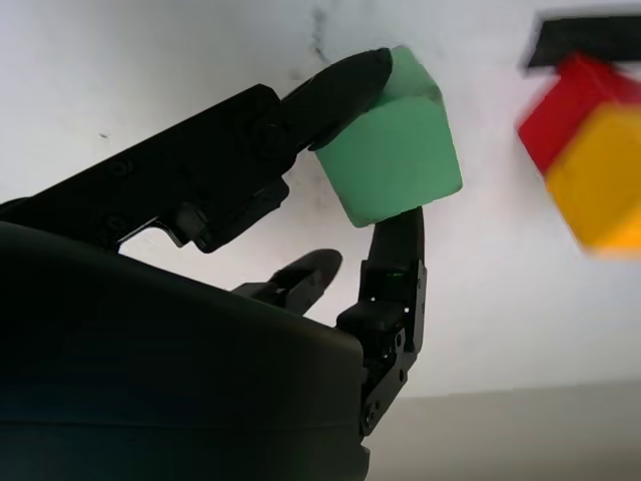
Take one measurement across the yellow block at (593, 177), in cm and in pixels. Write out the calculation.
Real span ≈ 6.2 cm
Edge pixels: (593, 112), (593, 248)
Apparent span = 248 - 112 = 136 px
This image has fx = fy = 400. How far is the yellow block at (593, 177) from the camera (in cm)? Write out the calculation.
Distance = focal length * real span / apparent span = 400 * 6.2 / 136 = 18.2 cm
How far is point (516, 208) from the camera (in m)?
0.293
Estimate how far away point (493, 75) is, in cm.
20.7
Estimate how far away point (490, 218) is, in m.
0.300
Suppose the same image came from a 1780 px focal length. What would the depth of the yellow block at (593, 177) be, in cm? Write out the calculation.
Distance = focal length * real span / apparent span = 1780 * 6.2 / 136 = 81.1 cm
